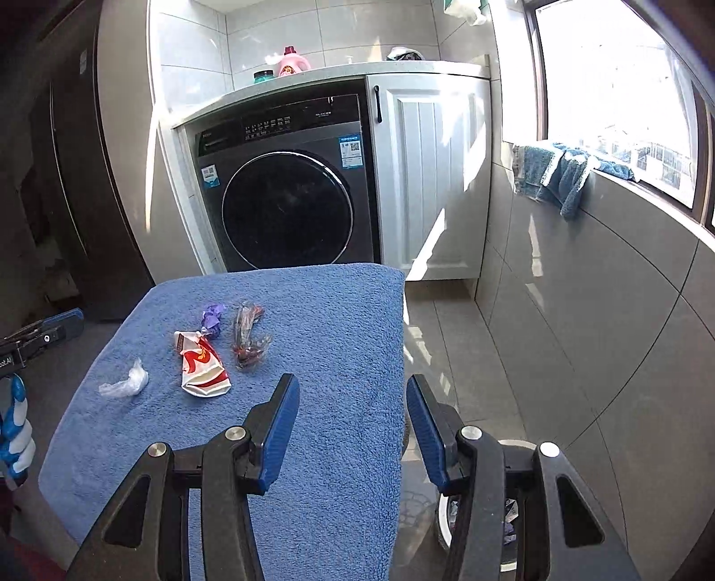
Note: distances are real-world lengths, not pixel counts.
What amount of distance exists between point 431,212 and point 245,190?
0.65 metres

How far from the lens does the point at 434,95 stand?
0.64m

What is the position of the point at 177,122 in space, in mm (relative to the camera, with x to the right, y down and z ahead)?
(-644, -693, 674)

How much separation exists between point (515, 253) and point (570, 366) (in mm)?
395

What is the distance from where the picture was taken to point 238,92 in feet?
2.07

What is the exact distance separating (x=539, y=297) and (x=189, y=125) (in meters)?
1.26

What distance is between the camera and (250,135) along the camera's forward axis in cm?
71.7

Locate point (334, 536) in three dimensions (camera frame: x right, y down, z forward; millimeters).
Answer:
(-15, 195, 179)

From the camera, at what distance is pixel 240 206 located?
0.86 metres

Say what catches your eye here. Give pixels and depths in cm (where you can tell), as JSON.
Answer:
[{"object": "crumpled clear plastic scrap", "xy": [125, 382]}, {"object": "purple wrapper", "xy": [213, 318], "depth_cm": 38.7}, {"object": "round white bin", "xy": [510, 521]}]

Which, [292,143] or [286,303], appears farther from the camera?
[292,143]

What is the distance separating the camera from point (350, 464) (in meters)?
0.23

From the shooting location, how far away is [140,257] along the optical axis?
99.0 cm

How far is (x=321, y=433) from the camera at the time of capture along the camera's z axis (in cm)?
26.4

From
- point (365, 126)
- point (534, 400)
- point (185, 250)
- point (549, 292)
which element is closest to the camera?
point (549, 292)

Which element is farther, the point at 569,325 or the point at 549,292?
the point at 549,292

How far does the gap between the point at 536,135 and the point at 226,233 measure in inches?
45.61

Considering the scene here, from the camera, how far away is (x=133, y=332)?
1.443 ft
